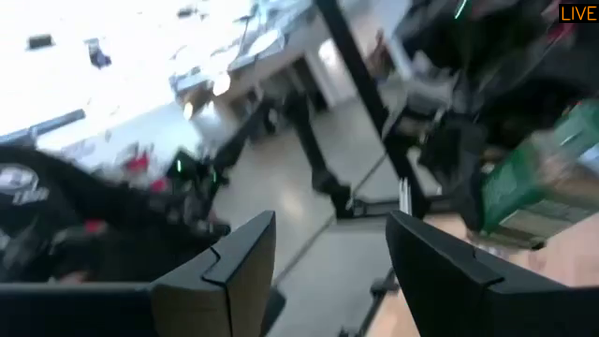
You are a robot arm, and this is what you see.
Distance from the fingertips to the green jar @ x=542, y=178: 13.3 cm.
